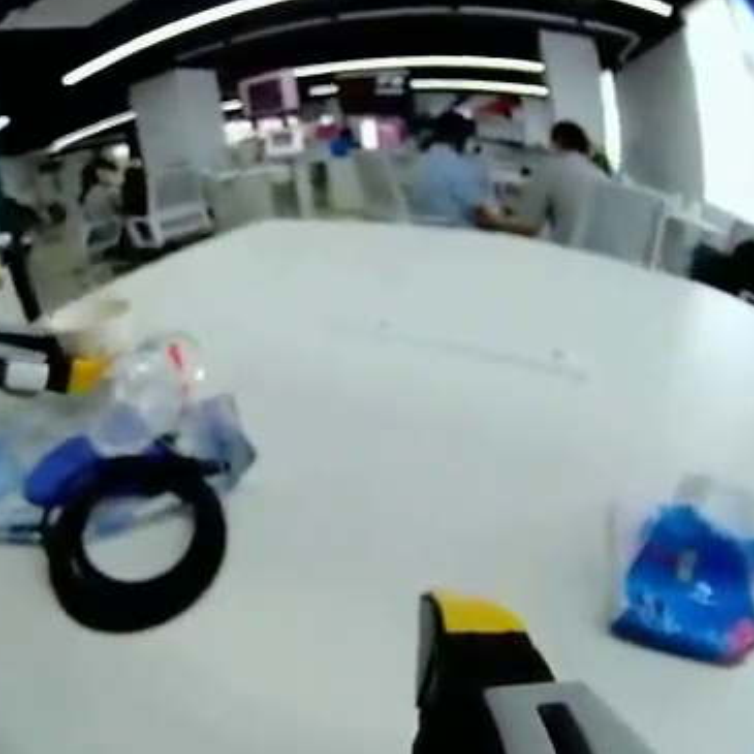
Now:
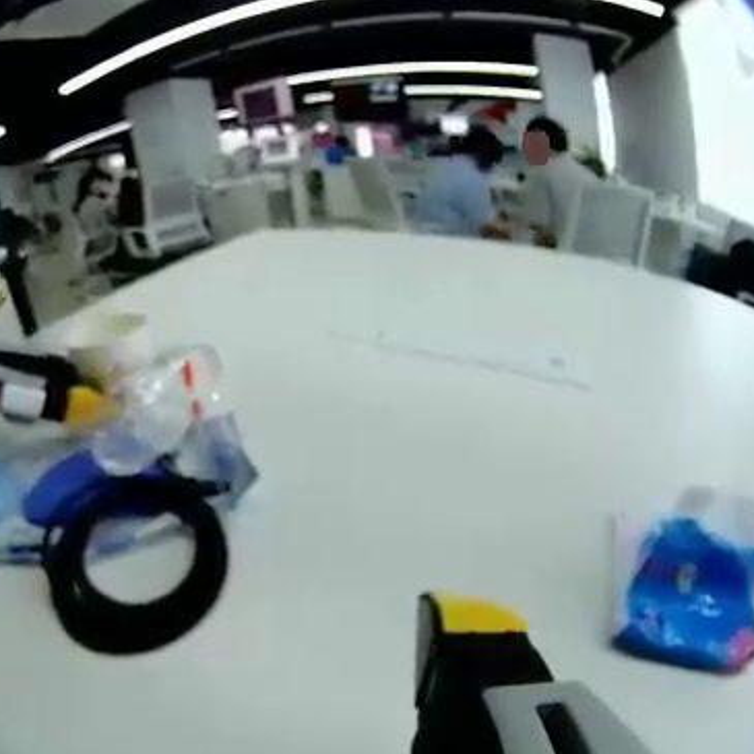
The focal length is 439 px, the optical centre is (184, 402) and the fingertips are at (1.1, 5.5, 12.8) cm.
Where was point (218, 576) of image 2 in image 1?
[216, 554]
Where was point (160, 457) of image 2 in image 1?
[159, 437]
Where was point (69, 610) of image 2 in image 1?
[67, 588]
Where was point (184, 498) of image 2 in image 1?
[184, 478]
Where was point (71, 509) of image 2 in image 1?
[71, 489]
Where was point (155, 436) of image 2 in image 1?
[150, 418]
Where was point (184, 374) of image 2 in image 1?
[173, 358]
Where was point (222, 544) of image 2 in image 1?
[221, 523]
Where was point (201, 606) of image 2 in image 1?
[200, 584]
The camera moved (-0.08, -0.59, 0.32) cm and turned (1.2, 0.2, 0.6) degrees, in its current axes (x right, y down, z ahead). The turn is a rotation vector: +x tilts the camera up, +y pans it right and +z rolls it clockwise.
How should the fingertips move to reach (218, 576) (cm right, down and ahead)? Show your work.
In image 1: (216, 554)
Lens distortion: too large to triangulate
Estimated depth: about 21.6 cm
Right of the camera: about 1.7 cm
Down from the camera: about 9.0 cm
From the fingertips = (right, down, depth) - fingertips = (1.7, 9.0, 21.6) - (1.1, 5.5, 12.8) = (0.6, 3.5, 8.8) cm
Between the fingers? no
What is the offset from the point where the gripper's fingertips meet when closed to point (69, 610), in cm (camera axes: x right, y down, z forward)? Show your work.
In image 1: (67, 588)
Lens distortion: too large to triangulate
Estimated depth: about 21.2 cm
Right of the camera: about -6.2 cm
Down from the camera: about 11.2 cm
From the fingertips = (right, down, depth) - fingertips = (-6.2, 11.2, 21.2) - (1.1, 5.5, 12.8) = (-7.3, 5.7, 8.4) cm
Between the fingers? no
